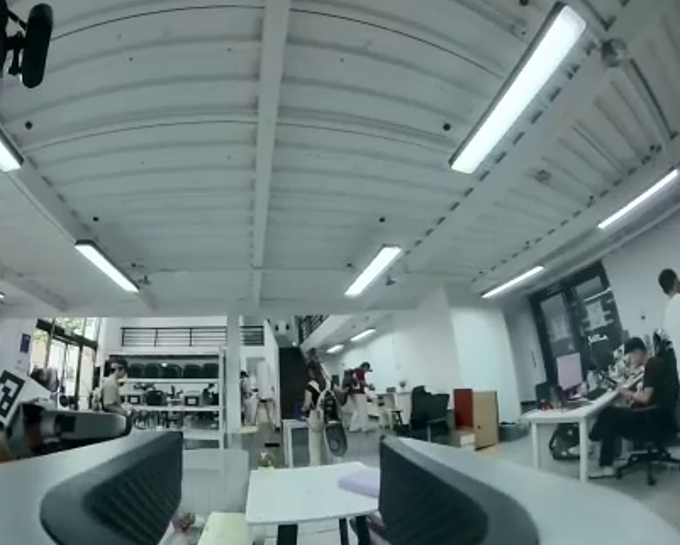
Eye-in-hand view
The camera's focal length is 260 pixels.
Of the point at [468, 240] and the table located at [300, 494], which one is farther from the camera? The point at [468, 240]
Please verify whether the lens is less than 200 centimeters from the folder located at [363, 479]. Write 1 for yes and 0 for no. 1
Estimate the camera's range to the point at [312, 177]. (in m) 2.207 meters
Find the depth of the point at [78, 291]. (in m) 2.968 meters
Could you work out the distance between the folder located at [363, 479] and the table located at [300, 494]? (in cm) 31.5 centimeters
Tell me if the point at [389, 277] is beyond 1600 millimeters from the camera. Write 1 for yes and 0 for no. 1
